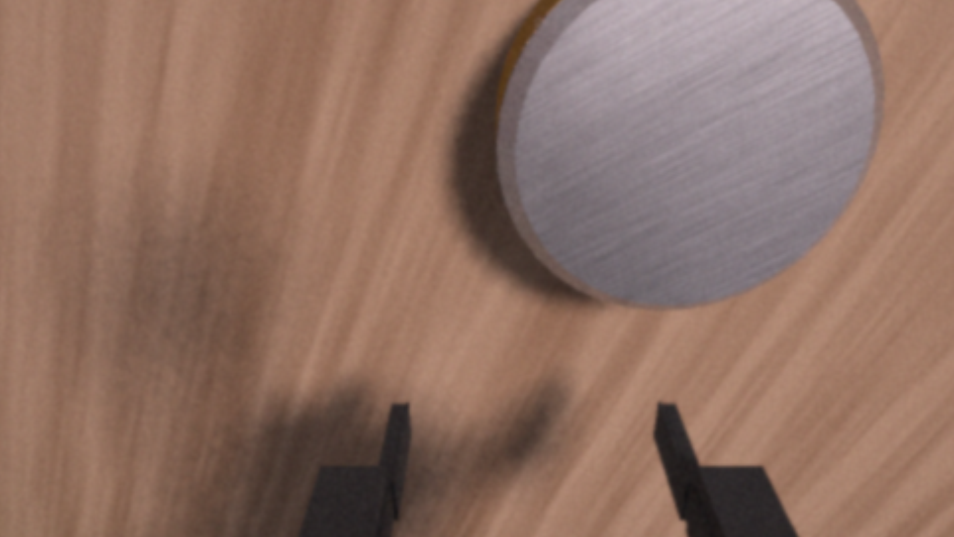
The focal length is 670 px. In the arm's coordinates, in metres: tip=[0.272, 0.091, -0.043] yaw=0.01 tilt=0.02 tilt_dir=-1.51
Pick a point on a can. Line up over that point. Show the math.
Can: pixel (687, 117)
Going straight down, the gripper lands at: (524, 320)
Error right in the picture ≈ 0.032 m
Error up in the picture ≈ 0.073 m
Picture right, in the arm's axes = (cos(yaw), sin(yaw)) = (cos(0.01), sin(0.01)) = (1.000, 0.010)
Picture up, in the arm's axes = (-sin(yaw), cos(yaw)) = (-0.010, 1.000)
Move = error right · picture right + error up · picture up = 0.032 · (1.000, 0.010) + 0.073 · (-0.010, 1.000) = (0.031, 0.073) m
Target = tip + move = (0.272, 0.091) + (0.031, 0.073) = (0.303, 0.164) m
Length of the move = √(0.031² + 0.073²) = 0.079 m
Lined up before the move (within 0.02 m)? 0.079 ≥ 0.02, so no
